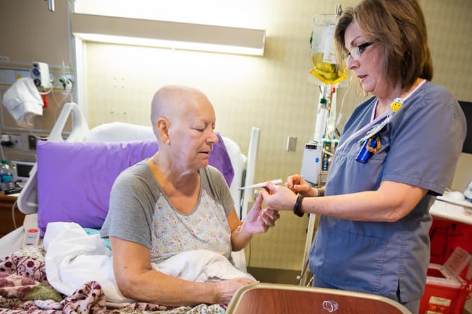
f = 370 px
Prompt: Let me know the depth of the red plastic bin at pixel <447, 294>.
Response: 1.76 meters

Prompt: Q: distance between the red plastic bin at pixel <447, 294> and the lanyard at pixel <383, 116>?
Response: 1.15 meters

